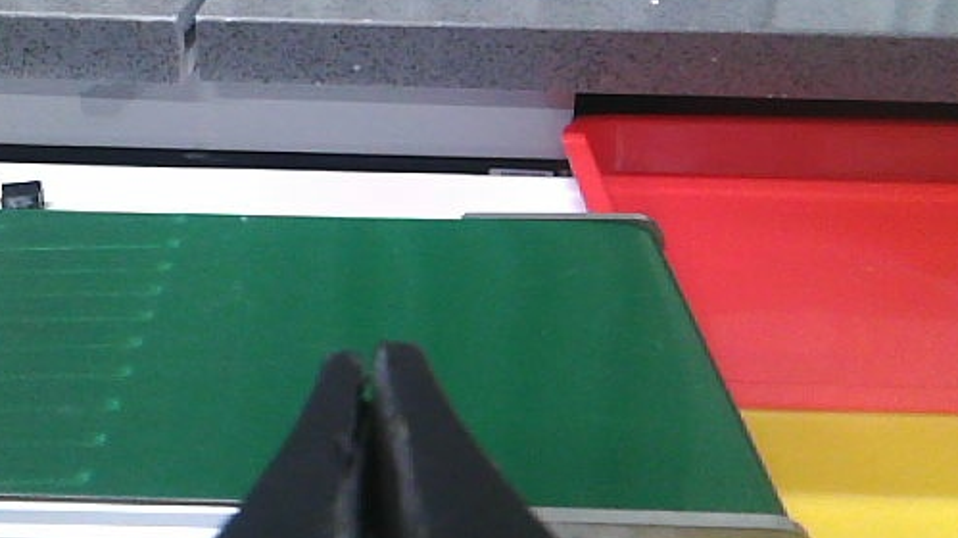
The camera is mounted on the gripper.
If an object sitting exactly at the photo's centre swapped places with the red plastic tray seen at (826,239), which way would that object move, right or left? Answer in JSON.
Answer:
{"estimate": "right"}
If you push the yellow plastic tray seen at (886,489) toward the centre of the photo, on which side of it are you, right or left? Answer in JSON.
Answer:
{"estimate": "right"}
